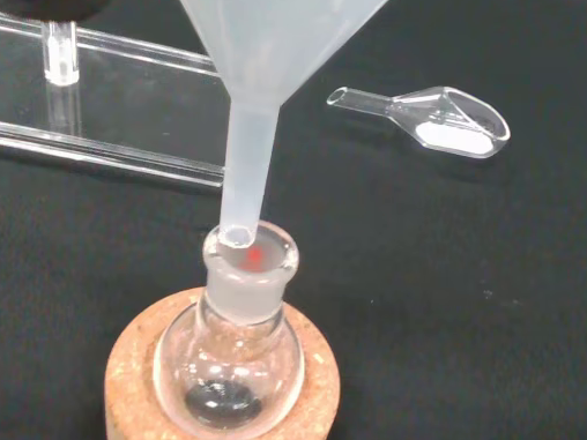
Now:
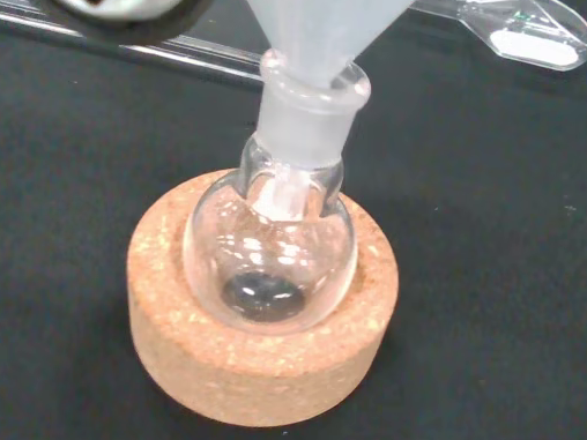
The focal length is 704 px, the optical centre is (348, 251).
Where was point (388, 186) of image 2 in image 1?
[329, 282]
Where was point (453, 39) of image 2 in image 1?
[383, 134]
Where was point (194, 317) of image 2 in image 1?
[166, 434]
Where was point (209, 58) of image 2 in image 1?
[164, 167]
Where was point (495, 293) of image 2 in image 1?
[424, 378]
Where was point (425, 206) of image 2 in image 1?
[362, 299]
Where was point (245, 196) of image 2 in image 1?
[208, 333]
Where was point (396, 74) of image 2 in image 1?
[333, 171]
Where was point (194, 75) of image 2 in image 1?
[151, 185]
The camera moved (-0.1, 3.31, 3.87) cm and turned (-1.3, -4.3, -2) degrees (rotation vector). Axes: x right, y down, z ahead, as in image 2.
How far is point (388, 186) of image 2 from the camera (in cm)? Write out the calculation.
In image 1: (329, 282)
Lens distortion: small
Corrected for the turn = (329, 282) rotated by (1.3, 4.3, 2) degrees = (381, 266)
Parallax in y = 266 - 186 = 80 px
Pixels from centre = 266 - 251 = 15 px
Depth = (focal length × move down - pixels from centre × move ahead) / parallax = (704 × 3.31 - 15 × 3.87) / 80 = (2330.24 - 58.05) / 80 = 2272.19 / 80 = 28.4 cm
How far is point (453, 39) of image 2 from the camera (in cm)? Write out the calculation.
In image 1: (383, 134)
Lens distortion: small
Corrected for the turn = (383, 134) rotated by (1.3, 4.3, 2) degrees = (441, 119)
Parallax in y = 119 - 39 = 80 px
Pixels from centre = 119 - 251 = -132 px
Depth = (focal length × move down - pixels from centre × move ahead) / parallax = (704 × 3.31 - (-132) × 3.87) / 80 = (2330.24 - (-510.84)) / 80 = 2841.08 / 80 = 35.5 cm
